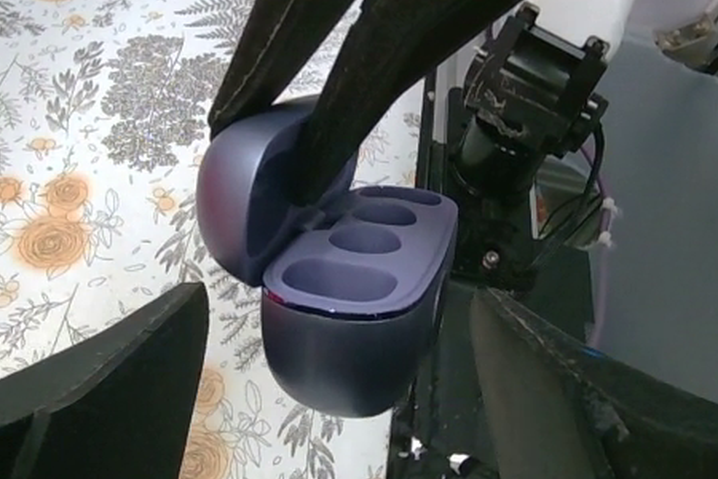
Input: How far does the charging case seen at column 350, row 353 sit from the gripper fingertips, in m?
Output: Around 0.054m.
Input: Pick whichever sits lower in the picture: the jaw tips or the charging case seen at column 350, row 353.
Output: The charging case seen at column 350, row 353.
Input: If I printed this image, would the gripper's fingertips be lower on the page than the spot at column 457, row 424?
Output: No.
